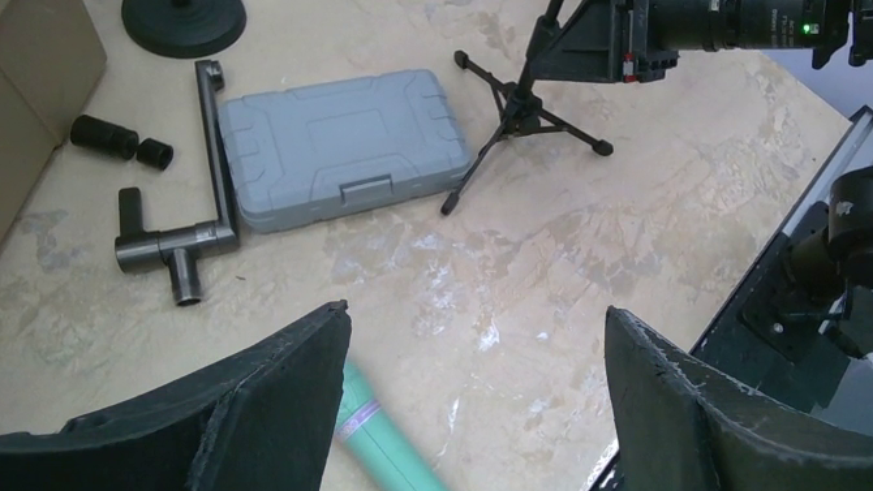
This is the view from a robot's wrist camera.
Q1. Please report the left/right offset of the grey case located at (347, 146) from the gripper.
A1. left: 5.0 inches

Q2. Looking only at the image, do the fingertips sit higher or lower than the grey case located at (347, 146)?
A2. lower

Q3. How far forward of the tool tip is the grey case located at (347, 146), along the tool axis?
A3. approx. 11.3 inches

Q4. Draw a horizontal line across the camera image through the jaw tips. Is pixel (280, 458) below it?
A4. yes

